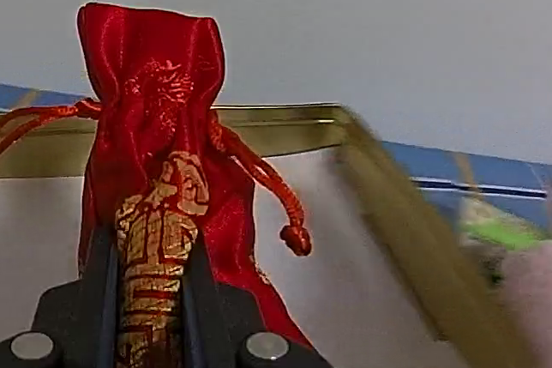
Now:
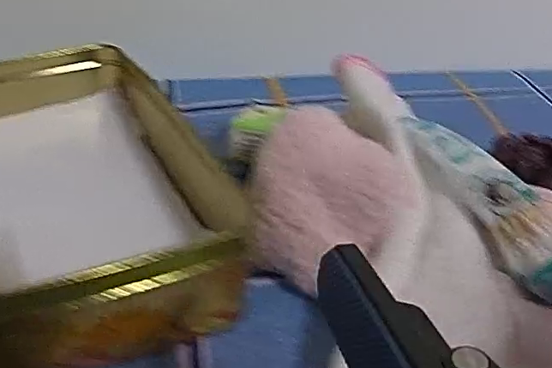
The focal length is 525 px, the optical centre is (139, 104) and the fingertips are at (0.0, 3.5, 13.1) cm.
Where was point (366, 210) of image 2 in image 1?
out of view
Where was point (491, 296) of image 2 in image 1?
out of view
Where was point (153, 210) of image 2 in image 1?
[387, 303]
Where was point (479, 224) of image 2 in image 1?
out of view
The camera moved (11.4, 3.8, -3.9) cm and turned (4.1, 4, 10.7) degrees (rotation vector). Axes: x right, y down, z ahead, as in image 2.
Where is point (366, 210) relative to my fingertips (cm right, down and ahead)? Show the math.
Match in image 1: out of view, so can't triangulate
Estimated depth ≈ 19.0 cm
Right of the camera ≈ 8.9 cm
Down from the camera ≈ 4.2 cm
From the fingertips = (right, down, depth) − fingertips = (8.9, 4.2, 19.0) − (0.0, 3.5, 13.1) = (8.9, 0.7, 5.9) cm
Is that point where the fingertips would close? no
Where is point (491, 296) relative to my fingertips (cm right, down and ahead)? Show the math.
Match in image 1: out of view, so can't triangulate
Estimated depth ≈ 15.8 cm
Right of the camera ≈ 13.5 cm
Down from the camera ≈ 7.3 cm
From the fingertips = (right, down, depth) − fingertips = (13.5, 7.3, 15.8) − (0.0, 3.5, 13.1) = (13.5, 3.8, 2.7) cm
Is that point where the fingertips would close? no
